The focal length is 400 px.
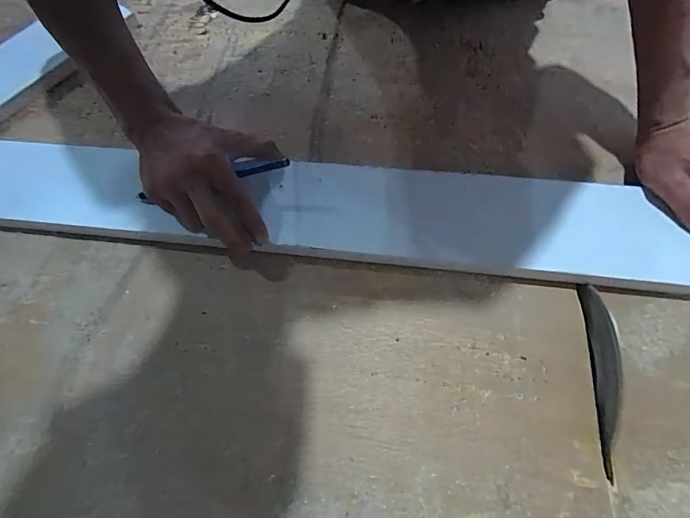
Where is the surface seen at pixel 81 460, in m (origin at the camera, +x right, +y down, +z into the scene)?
(-0.215, 0.164, 0.319)

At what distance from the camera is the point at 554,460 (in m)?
0.310

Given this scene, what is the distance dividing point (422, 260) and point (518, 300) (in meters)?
0.096

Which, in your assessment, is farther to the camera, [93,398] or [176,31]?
[176,31]

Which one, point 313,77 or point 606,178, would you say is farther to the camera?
point 313,77

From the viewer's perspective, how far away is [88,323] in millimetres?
372

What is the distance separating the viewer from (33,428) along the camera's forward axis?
0.330 metres

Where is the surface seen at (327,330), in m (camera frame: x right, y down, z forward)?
(-0.016, 0.064, 0.360)

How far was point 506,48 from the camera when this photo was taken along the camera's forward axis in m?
0.514

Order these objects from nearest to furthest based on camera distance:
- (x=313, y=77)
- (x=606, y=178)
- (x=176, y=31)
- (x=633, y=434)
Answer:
(x=633, y=434), (x=606, y=178), (x=313, y=77), (x=176, y=31)

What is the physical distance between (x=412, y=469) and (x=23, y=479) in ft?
1.018

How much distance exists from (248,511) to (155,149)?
31.1 cm

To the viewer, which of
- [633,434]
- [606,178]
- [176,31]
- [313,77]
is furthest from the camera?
[176,31]

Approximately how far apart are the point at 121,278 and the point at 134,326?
0.183 ft

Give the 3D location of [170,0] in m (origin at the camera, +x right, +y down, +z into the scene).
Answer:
(-0.263, -0.388, 0.593)

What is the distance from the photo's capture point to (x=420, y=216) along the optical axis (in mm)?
382

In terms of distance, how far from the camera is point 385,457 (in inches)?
12.36

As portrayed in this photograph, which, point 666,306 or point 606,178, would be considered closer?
point 666,306

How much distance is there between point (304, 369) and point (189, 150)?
21.9 centimetres

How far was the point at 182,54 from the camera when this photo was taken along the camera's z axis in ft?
1.767

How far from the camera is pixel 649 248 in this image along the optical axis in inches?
14.77

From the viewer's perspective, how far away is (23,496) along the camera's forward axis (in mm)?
308

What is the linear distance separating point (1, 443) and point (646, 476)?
1.673 ft
